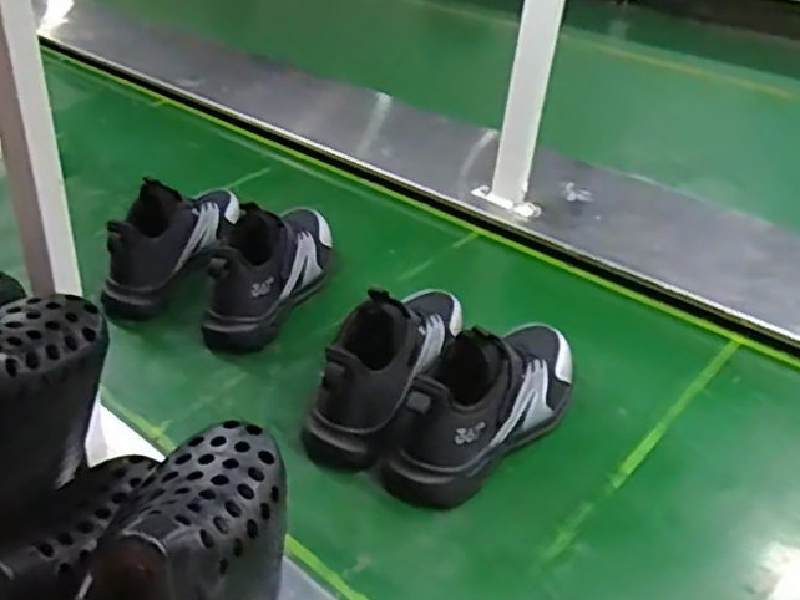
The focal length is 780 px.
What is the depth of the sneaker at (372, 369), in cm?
76.1
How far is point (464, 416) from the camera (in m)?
0.661
